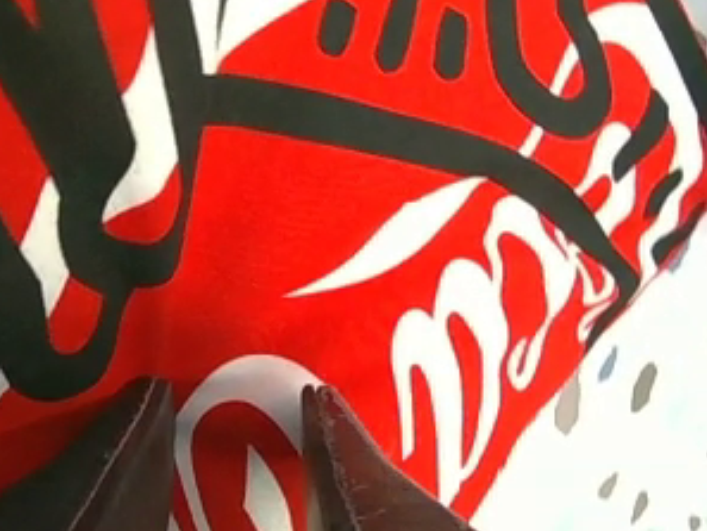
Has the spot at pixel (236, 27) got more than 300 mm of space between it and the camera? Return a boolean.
False
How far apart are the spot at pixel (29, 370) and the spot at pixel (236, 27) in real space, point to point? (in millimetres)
55 mm.
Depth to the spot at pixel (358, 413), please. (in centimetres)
16.3 cm.
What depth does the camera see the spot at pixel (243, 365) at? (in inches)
5.7 in.
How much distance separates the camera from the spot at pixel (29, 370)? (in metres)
0.116 m.
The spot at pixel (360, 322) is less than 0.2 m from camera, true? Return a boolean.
True
